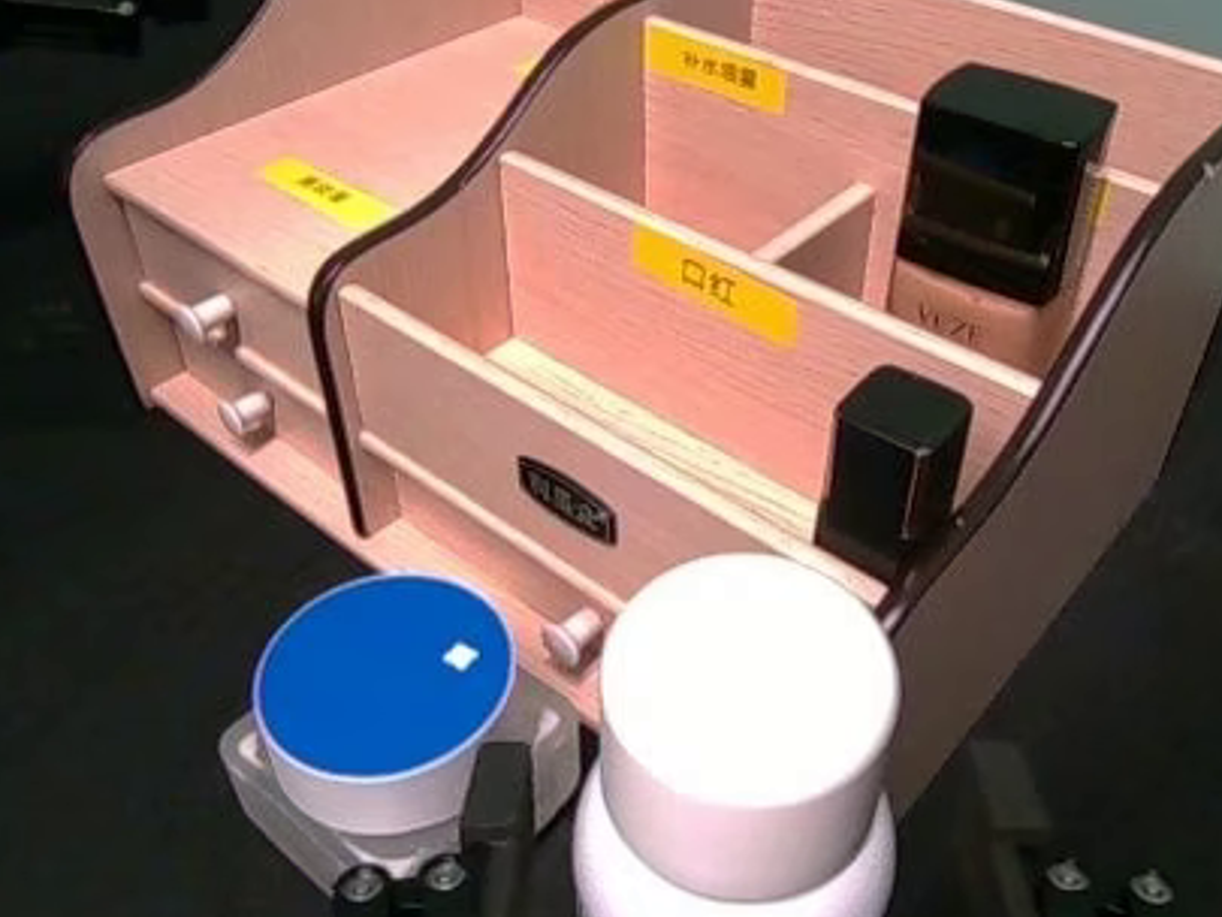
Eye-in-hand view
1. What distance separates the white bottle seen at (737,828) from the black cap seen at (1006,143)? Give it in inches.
About 6.5 in
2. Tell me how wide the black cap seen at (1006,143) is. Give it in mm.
About 37 mm
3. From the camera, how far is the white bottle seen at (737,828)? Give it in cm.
About 13.0 cm
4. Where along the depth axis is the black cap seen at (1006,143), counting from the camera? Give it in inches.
About 9.7 in
